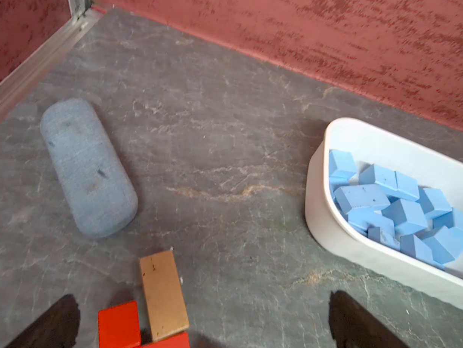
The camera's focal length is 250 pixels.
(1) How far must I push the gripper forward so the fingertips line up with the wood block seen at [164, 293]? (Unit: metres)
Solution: 0.078 metres
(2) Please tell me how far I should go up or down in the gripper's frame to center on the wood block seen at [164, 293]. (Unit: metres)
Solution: Down: 0.097 metres
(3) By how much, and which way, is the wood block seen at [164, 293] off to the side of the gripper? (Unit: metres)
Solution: Left: 0.033 metres
